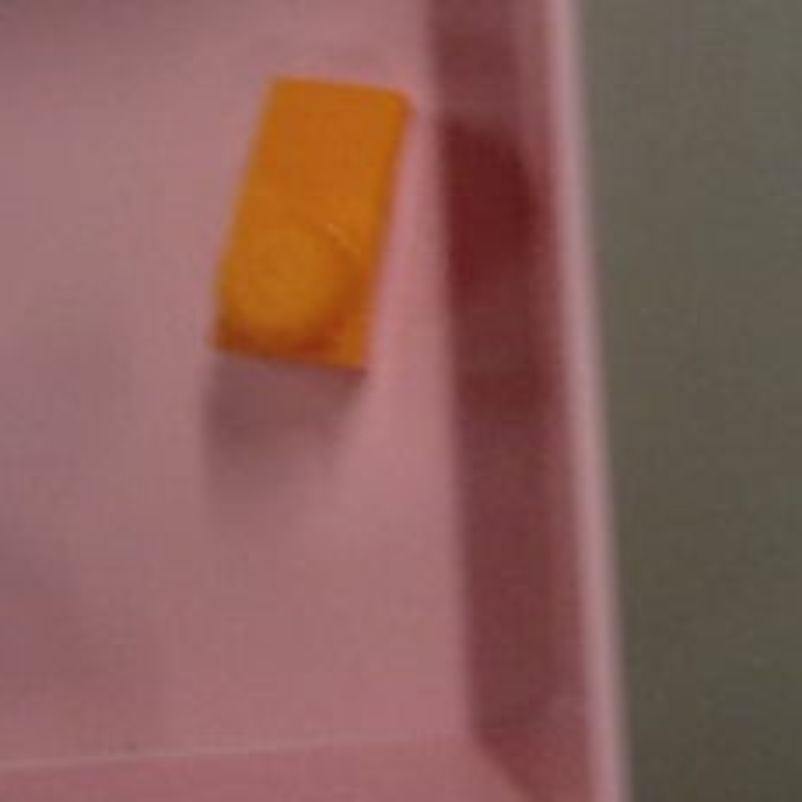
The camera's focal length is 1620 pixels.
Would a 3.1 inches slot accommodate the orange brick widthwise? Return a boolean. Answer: True
